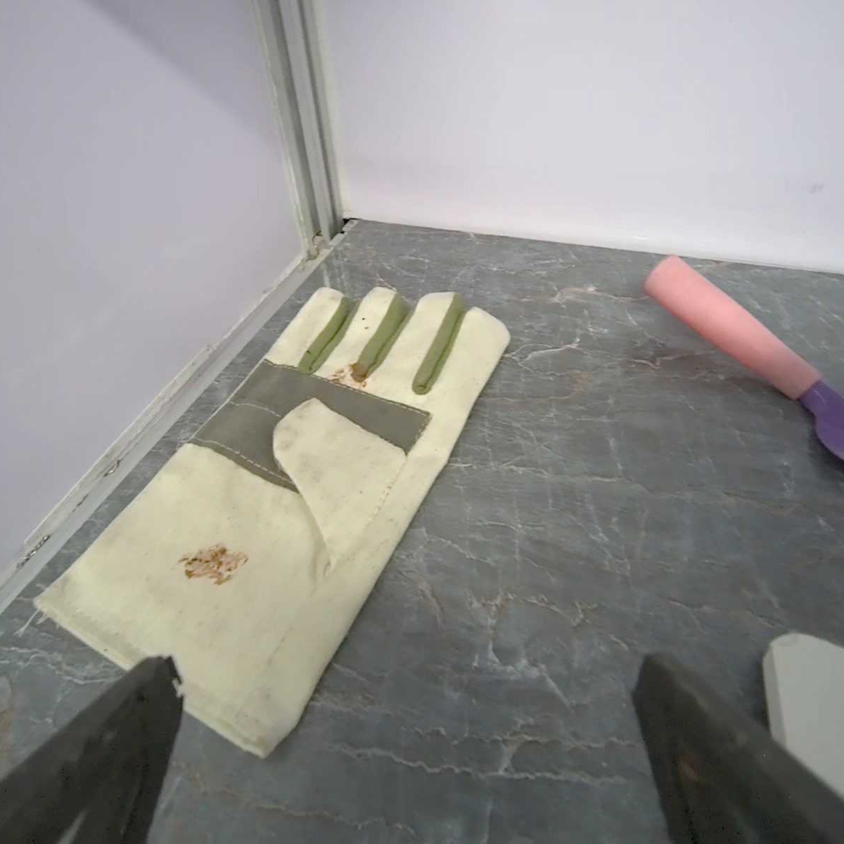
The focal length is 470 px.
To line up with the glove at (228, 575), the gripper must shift left.
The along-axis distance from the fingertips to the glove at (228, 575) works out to 0.10 m.
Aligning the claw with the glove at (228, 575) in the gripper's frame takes 0.07 m to the left and 0.07 m down.
